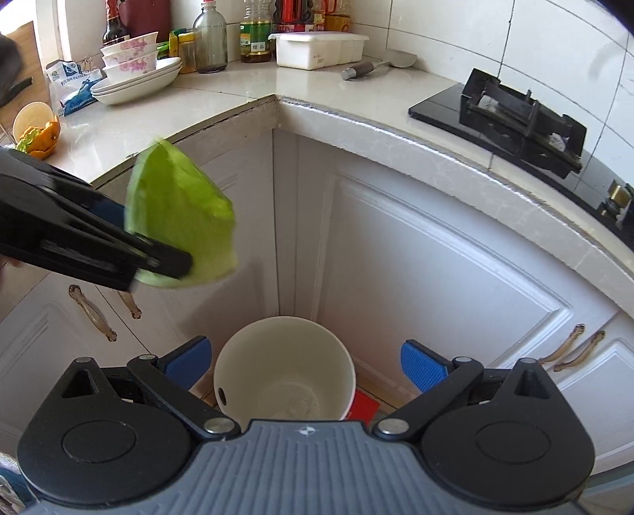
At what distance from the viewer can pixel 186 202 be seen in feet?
0.559

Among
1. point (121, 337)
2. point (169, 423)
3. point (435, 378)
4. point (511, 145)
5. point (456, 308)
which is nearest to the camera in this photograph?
point (169, 423)

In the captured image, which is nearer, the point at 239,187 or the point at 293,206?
the point at 239,187

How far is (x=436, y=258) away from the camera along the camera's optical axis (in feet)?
1.414

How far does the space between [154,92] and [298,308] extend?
2.155 feet

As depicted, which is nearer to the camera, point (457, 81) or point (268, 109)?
point (268, 109)

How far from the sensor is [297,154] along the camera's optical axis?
1.576 ft

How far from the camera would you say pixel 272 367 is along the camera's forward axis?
663 mm

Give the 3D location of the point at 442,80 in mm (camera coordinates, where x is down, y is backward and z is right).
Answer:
(-477, -567, 335)

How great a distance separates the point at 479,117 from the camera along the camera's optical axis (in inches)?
13.94

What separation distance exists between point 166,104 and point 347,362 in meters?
0.513

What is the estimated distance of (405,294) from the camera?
526mm

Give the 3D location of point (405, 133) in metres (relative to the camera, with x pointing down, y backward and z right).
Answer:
(-0.158, -0.297, 0.112)

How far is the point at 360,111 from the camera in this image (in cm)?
32.5

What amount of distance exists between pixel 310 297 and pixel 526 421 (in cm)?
71.3

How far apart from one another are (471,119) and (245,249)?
1.611ft

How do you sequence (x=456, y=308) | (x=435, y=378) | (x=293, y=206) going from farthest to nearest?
1. (x=293, y=206)
2. (x=456, y=308)
3. (x=435, y=378)

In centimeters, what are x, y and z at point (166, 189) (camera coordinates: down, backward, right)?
(-5.0, -16.0, -8.6)

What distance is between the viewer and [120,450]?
41 mm

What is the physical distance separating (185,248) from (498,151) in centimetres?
35.6

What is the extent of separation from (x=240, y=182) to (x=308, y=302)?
1.292 feet

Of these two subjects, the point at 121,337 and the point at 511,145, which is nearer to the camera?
the point at 511,145

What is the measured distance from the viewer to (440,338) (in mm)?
537
